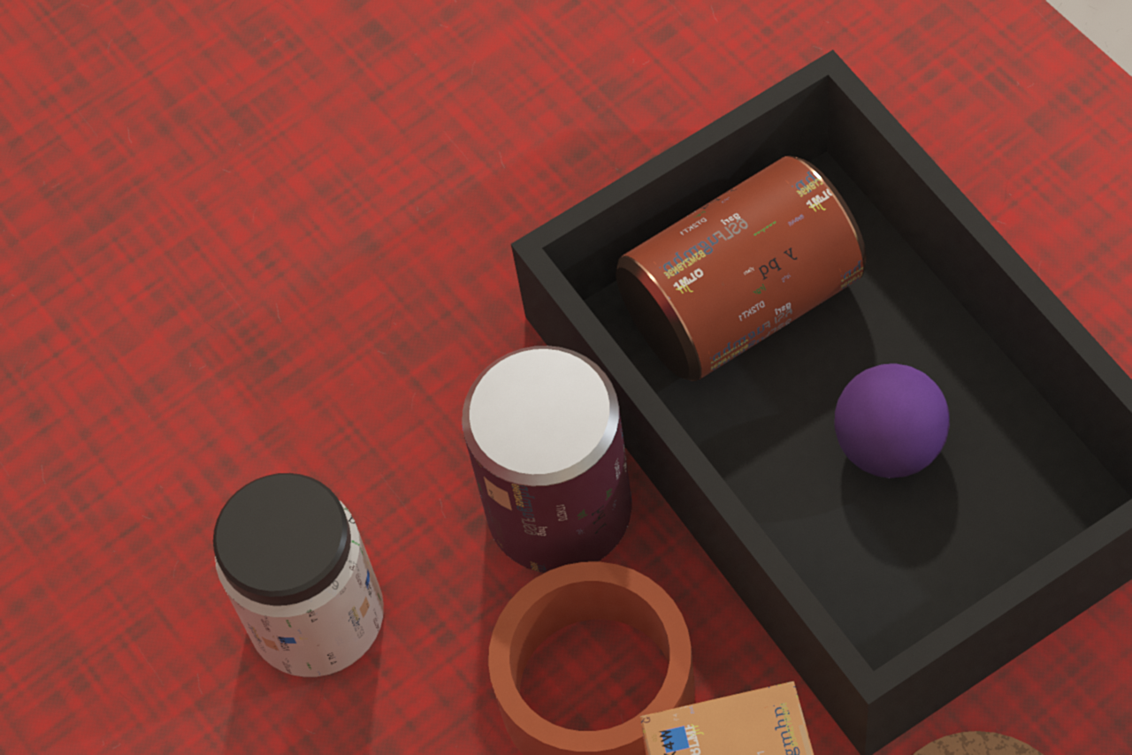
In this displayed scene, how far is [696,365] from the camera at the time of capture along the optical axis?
1225 mm

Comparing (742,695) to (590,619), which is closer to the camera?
(742,695)

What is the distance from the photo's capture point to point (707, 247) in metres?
1.219

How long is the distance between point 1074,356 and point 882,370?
93 mm

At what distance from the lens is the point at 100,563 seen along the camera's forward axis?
125.0 centimetres

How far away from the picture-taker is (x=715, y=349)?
4.011 feet

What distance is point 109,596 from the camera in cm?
124.1

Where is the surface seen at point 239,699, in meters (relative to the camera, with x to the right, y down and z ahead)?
(-0.161, 0.159, 1.209)

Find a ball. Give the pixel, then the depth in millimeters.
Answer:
(891, 421), 1188 millimeters

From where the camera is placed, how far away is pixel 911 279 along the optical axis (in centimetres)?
128.5

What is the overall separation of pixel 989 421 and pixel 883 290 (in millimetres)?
93

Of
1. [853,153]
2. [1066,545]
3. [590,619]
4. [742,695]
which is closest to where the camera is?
[742,695]

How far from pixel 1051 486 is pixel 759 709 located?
28.1cm

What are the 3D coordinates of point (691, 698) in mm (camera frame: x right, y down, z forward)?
(60, 154, 1172)

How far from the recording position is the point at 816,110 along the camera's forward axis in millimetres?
1286

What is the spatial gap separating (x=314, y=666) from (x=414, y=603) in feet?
0.208

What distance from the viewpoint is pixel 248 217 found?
1342 mm

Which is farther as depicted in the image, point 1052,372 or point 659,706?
point 1052,372
